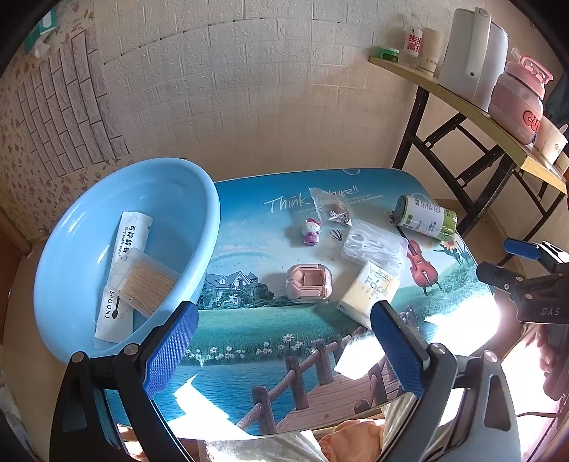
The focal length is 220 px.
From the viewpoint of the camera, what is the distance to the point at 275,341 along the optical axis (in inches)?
8.02

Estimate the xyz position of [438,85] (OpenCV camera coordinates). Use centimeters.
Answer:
(32.1, -32.4, 27.8)

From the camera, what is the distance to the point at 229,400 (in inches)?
6.48

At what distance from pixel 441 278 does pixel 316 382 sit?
21.6 cm

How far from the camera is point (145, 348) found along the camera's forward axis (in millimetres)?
65

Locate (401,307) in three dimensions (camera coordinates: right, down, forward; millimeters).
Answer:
(138, 79, 223)

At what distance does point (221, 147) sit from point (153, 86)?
1.174 ft

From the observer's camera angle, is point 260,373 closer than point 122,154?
Yes

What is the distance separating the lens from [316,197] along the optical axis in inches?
11.85

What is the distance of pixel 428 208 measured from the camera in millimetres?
257

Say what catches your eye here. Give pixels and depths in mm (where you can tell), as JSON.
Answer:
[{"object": "pink case", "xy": [309, 283], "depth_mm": 222}, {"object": "spoon packet", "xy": [131, 234], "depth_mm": 249}, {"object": "picture-printed table", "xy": [249, 320], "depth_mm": 218}, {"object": "light blue basin", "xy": [71, 227]}, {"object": "green-white canister", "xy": [425, 216], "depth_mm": 258}, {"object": "clear snack bag", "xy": [329, 208]}]

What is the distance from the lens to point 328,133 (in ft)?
2.400

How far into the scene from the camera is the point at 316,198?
299mm

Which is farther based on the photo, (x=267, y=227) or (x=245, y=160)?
(x=245, y=160)

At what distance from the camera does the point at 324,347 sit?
0.200m

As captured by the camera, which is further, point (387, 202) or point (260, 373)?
point (387, 202)

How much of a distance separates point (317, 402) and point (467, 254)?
318 millimetres

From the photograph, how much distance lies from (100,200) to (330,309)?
34.1 centimetres
